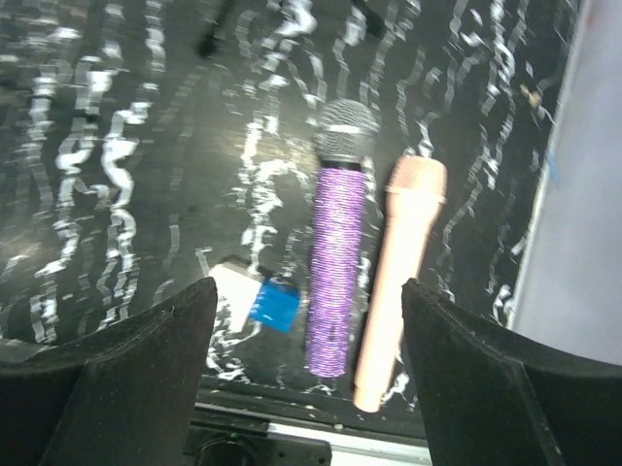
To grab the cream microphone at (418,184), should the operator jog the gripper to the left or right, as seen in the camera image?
right
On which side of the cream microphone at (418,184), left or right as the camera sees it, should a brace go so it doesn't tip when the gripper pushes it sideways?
right
